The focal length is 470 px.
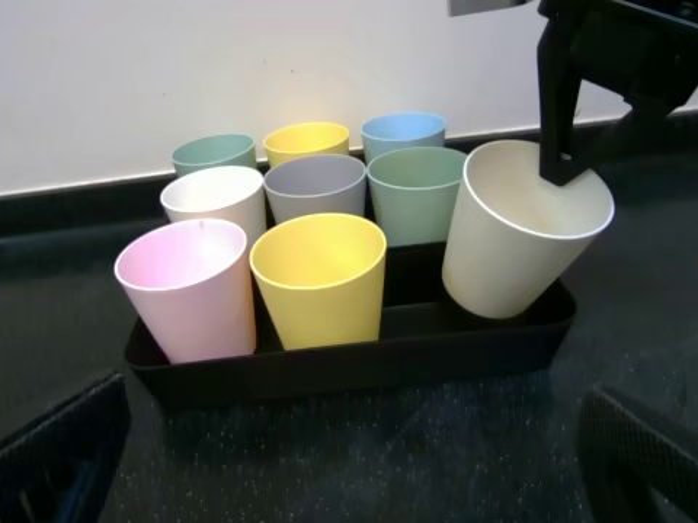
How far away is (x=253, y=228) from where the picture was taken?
34.4cm

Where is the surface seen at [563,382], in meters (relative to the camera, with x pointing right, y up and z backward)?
(0.127, -0.072, -0.285)

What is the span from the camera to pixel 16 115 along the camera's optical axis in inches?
17.74

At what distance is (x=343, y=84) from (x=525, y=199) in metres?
0.261

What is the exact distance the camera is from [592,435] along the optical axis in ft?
0.310

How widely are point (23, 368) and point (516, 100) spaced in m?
0.499

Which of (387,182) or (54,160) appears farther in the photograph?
(54,160)

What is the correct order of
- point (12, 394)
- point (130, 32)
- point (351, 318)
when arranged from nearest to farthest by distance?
point (351, 318) → point (12, 394) → point (130, 32)

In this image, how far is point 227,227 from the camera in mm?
288

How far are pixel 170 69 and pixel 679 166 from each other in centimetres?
53.0

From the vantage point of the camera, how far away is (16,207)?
0.479 metres

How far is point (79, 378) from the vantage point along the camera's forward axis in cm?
31.4

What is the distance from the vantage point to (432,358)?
10.92 inches

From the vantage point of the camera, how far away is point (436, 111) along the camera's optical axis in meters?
0.487

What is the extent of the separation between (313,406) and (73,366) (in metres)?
0.181

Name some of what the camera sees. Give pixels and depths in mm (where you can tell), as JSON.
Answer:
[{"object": "white cup", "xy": [519, 233], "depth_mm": 228}, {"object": "black tray", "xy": [352, 363], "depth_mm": 274}, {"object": "pink cup", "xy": [185, 288], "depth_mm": 242}, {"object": "yellow cup", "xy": [319, 276]}]

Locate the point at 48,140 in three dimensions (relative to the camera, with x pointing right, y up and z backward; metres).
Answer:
(-0.308, 0.124, -0.466)

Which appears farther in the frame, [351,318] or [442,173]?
[442,173]
